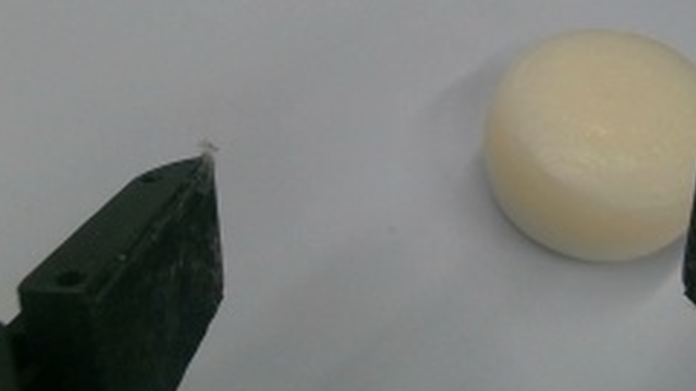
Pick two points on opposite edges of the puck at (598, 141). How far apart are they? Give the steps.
Real span ~ 6.9 cm
Edges: (546, 247), (651, 37)
Span in pixels = sqrt((651 - 546)**2 + (247 - 37)**2) = 235 px
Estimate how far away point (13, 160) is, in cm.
19.7
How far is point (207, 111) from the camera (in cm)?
20.9
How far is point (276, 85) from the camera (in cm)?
21.6
